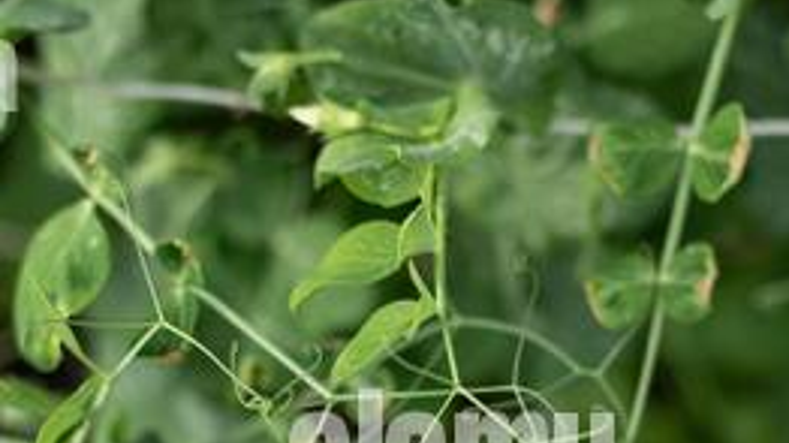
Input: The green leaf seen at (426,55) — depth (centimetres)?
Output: 78.2 cm
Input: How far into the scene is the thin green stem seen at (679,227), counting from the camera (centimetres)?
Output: 77.4 cm
